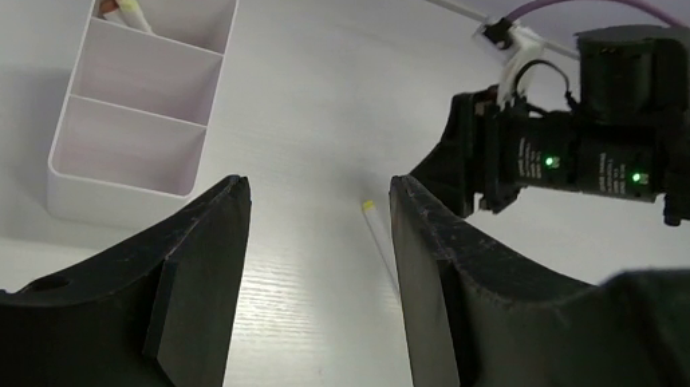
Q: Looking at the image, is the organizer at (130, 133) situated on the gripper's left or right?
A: left
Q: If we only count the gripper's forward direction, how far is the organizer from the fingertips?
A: 150 millimeters
